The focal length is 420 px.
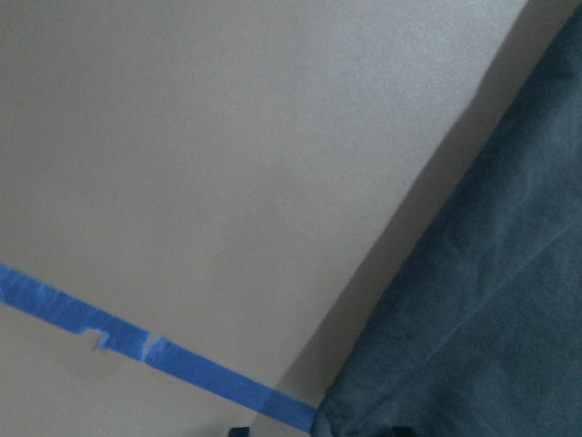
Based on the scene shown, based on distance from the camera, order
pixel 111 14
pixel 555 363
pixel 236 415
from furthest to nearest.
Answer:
pixel 555 363, pixel 236 415, pixel 111 14

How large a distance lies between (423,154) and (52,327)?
14.1 cm

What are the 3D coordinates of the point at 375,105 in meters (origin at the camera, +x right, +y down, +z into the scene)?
(0.030, -0.042, 0.153)

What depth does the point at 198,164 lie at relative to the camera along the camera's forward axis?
0.443 feet

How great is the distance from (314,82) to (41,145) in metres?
0.086

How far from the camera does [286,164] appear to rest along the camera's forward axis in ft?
0.477

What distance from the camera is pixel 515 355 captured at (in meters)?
0.182

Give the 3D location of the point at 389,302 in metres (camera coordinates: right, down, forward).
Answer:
(0.038, 0.031, 0.162)

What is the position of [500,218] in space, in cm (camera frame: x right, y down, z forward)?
(8.0, -0.1, 16.3)

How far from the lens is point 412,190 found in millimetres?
165

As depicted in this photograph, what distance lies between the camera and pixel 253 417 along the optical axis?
0.517ft

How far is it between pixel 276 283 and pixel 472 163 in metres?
0.093

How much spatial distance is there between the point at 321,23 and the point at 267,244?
77 mm

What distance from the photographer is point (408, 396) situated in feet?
0.554

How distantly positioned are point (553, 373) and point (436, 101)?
0.426ft

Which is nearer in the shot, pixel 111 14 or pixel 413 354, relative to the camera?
pixel 111 14

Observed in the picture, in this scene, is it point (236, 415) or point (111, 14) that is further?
point (236, 415)

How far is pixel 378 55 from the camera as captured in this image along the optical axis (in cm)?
15.0

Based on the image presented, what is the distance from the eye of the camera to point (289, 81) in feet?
0.462

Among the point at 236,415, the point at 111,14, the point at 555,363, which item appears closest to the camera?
the point at 111,14

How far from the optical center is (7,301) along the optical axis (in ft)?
0.403

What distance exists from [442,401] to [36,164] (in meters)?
0.170
